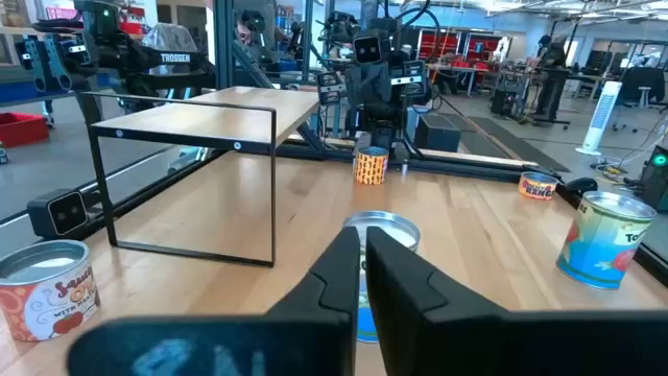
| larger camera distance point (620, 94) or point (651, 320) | point (620, 94) |
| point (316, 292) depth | 6.3 cm |
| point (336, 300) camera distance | 6.1 cm |
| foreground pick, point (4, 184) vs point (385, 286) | point (385, 286) |
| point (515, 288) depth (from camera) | 38.4 cm |
